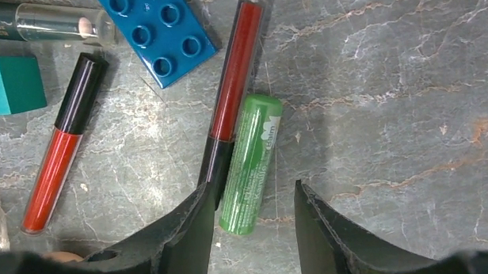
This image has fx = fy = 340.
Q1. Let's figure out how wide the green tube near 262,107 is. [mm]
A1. 18 mm

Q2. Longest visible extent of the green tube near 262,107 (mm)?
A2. 69 mm

